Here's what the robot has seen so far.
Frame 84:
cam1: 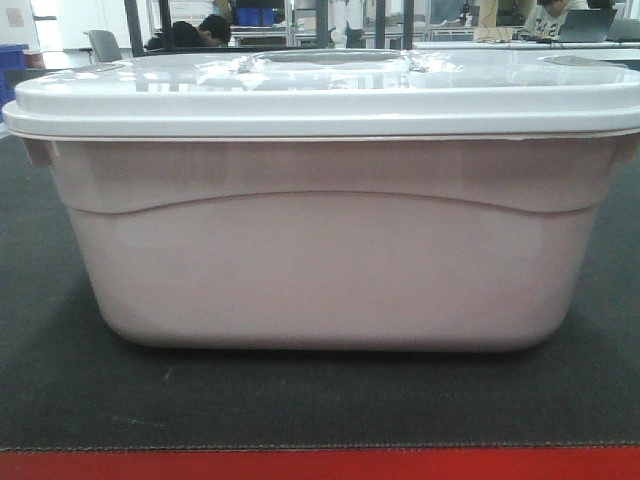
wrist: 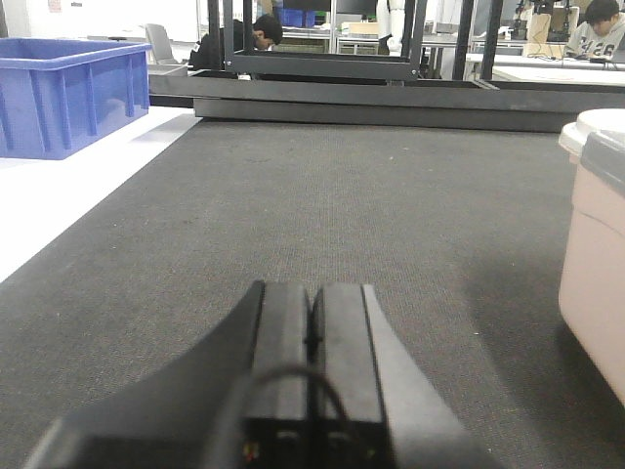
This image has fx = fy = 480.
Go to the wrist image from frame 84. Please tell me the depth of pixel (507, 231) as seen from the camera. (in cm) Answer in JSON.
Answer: {"value_cm": 51.0}
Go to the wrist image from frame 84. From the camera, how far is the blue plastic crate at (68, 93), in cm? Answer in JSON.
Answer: {"value_cm": 77.7}
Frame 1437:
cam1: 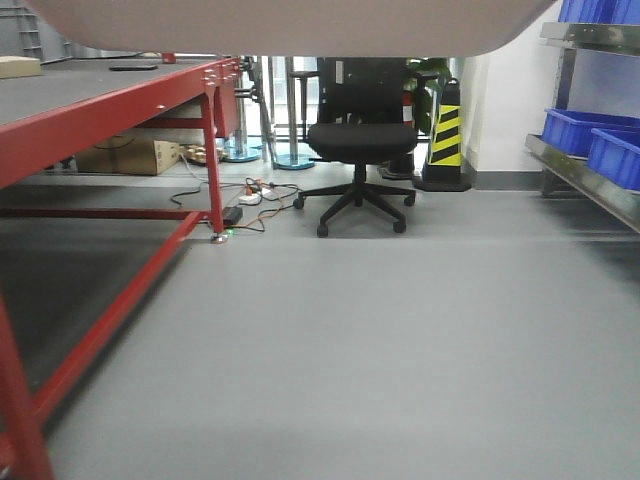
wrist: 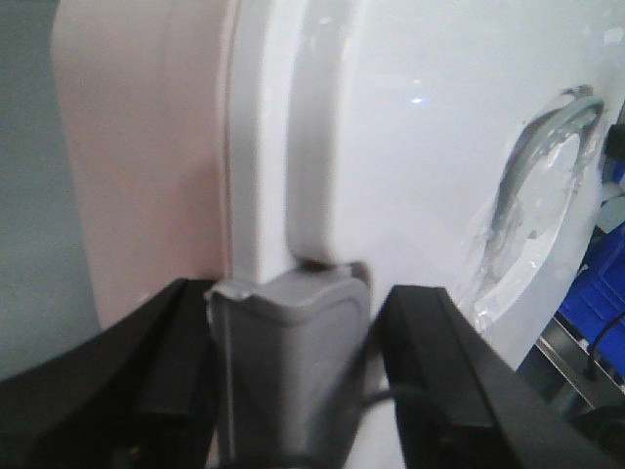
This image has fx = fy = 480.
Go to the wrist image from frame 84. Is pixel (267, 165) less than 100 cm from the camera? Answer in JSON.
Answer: {"value": true}
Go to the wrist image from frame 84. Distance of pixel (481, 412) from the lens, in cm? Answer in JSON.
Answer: {"value_cm": 27.5}
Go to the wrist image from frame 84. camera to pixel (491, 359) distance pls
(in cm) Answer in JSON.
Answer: {"value_cm": 31.4}
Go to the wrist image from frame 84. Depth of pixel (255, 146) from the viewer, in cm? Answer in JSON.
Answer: {"value_cm": 83.6}
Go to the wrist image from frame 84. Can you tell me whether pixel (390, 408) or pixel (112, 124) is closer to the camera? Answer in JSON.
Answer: {"value": "pixel (390, 408)"}
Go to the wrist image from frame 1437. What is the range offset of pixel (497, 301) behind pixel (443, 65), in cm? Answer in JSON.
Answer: {"value_cm": 14.1}
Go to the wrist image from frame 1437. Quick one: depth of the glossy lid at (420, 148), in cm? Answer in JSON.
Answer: {"value_cm": 11.7}
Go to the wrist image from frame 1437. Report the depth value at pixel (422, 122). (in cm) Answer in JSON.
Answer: {"value_cm": 11.4}
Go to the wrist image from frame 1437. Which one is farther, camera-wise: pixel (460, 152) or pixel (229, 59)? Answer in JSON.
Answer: {"value": "pixel (460, 152)"}
